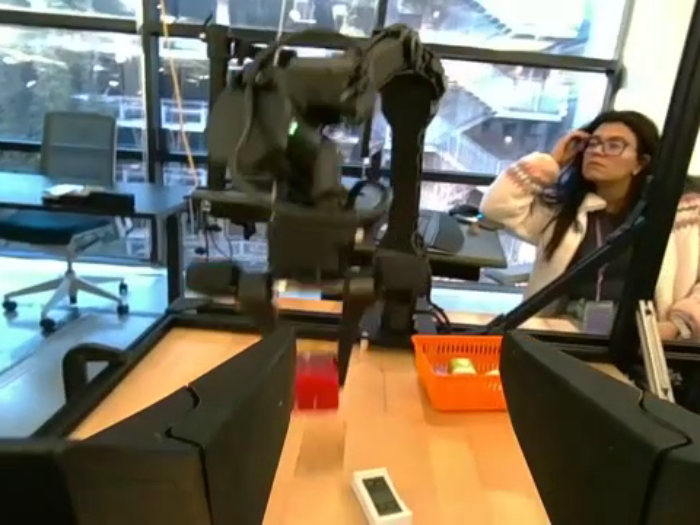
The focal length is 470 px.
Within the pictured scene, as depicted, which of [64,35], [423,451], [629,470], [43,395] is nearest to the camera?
[629,470]

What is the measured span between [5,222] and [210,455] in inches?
125.01

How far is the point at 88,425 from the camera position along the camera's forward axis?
519mm

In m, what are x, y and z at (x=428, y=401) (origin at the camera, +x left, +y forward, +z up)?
(-0.103, 0.623, -0.185)

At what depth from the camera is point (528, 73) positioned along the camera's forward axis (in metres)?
3.465

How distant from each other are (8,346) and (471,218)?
98.79 inches

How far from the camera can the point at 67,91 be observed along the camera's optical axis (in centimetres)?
343.8

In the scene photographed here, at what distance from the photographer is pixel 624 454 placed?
6.3 centimetres

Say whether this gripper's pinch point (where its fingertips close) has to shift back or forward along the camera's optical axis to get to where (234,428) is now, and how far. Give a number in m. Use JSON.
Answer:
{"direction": "back", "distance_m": 0.042}

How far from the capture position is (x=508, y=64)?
3448 mm

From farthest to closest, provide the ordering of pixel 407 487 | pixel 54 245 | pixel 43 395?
1. pixel 54 245
2. pixel 43 395
3. pixel 407 487

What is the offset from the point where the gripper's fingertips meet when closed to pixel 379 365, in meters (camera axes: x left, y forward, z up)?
(-0.034, 0.602, -0.135)

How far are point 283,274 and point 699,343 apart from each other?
0.798 m

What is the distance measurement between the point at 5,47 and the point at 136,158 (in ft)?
3.792

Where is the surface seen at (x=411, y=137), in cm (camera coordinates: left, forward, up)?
(-8.4, 64.4, 16.9)

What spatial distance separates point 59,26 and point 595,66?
12.644ft

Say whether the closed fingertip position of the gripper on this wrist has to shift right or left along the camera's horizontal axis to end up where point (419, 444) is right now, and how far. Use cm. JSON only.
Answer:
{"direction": "right", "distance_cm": 6.8}

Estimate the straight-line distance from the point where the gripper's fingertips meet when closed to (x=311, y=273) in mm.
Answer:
273

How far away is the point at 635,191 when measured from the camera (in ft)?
3.425

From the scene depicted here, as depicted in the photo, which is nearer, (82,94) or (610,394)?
(610,394)

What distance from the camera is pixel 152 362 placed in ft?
2.172

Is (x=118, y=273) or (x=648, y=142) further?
(x=118, y=273)

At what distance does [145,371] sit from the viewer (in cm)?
63.8

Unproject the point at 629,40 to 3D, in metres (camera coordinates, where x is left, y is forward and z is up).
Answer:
(-1.973, 3.306, 1.571)

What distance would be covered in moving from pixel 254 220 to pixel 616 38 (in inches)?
131.37

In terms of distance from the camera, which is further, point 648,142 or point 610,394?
point 648,142

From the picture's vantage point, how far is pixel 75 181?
3.009 meters
